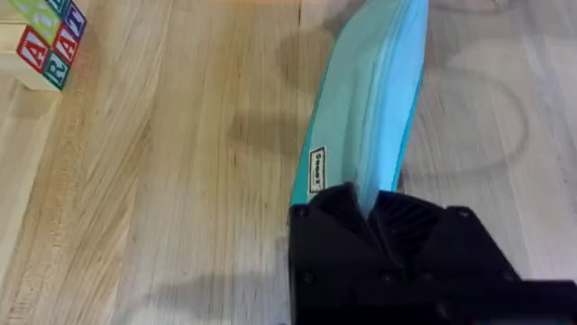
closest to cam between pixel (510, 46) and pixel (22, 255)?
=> pixel (22, 255)
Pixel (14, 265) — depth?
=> 26.1 cm
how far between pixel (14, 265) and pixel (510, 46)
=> 48.7 cm
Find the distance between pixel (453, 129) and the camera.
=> 29.7 cm
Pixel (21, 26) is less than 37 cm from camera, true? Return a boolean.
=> true
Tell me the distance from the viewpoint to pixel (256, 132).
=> 29.9 cm
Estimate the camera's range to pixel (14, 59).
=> 27.0 cm
